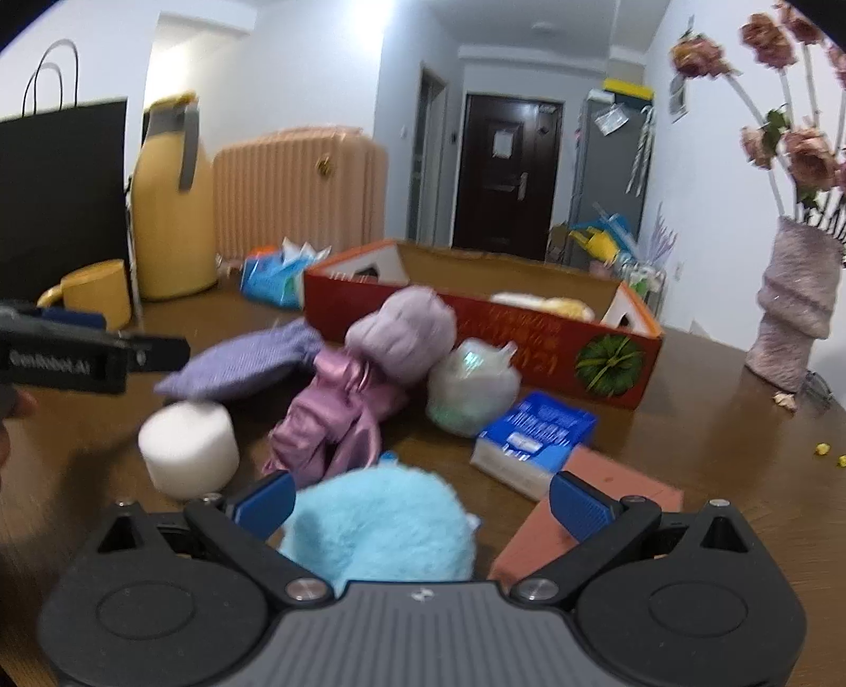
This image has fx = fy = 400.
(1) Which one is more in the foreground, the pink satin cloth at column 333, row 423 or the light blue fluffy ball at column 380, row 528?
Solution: light blue fluffy ball
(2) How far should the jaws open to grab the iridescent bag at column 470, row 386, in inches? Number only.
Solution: 2.4
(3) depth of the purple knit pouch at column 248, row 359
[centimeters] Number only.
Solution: 25.3
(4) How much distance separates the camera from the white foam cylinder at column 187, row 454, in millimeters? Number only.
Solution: 179
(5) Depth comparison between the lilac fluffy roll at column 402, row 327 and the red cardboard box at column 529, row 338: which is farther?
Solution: red cardboard box
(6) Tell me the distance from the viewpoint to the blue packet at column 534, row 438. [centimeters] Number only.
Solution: 22.2
